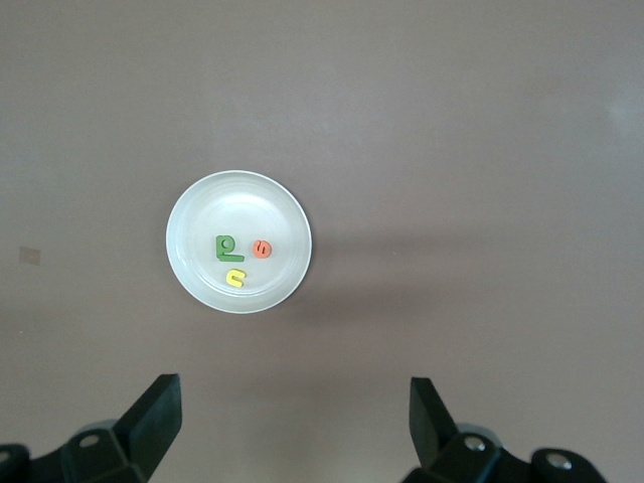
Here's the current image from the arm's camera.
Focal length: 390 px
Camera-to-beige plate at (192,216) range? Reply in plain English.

About 54.2 centimeters.

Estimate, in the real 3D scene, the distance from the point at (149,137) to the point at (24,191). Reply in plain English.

19.8 centimeters

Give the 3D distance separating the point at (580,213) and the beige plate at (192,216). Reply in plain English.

I'd say 54.5 centimeters.

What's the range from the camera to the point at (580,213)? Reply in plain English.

The camera is 54.5 centimeters from the point at (580,213).

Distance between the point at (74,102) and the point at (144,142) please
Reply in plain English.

Roughly 10.7 centimeters in a straight line.

